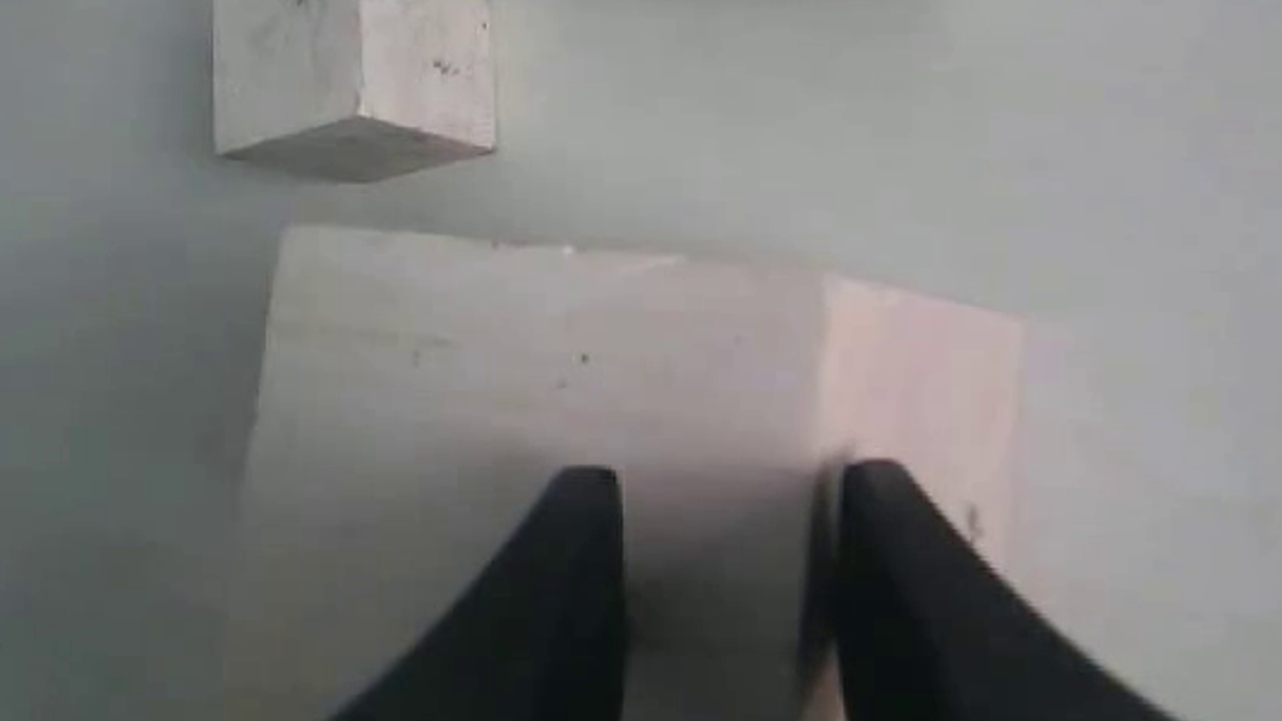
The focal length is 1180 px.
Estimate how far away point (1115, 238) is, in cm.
18.4
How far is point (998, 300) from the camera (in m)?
0.19
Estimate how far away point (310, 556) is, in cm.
13.4
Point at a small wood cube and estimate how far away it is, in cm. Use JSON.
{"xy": [351, 27], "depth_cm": 21.5}
